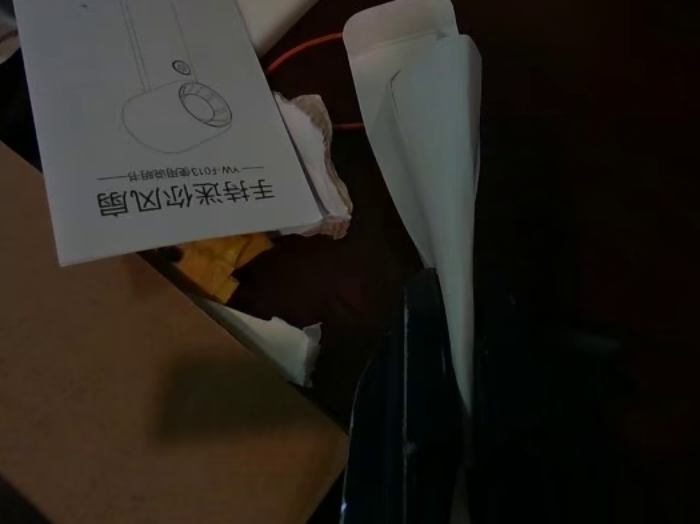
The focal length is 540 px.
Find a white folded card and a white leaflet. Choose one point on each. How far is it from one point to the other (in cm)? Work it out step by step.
White folded card: at (430, 180), depth ≈ 9.7 cm
White leaflet: at (163, 102), depth ≈ 12.4 cm
Gap in the image plane ≈ 6.3 cm
Depth gap = 12.4 - 9.7 = 2.7 cm
Straight-line distance = √(gap in the image plane² + depth gap²) = √(6.3² + 2.7²) = 6.9 cm
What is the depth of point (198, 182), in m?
0.116
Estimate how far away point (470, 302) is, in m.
0.080
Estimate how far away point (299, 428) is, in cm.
10.3
